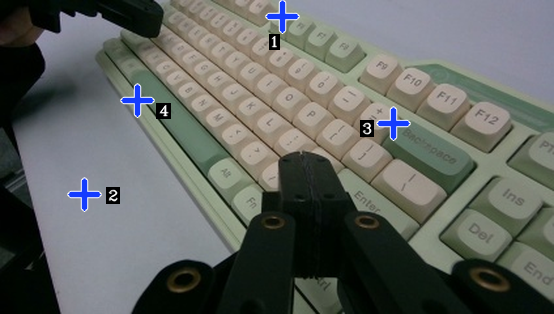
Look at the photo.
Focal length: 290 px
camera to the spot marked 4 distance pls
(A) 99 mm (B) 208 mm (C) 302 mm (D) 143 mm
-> B
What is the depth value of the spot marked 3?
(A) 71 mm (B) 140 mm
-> B
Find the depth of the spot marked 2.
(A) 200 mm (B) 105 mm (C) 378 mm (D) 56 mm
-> A
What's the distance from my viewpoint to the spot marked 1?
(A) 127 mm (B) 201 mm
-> B
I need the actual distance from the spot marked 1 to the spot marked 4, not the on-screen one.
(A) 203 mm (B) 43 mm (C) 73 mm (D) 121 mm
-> D
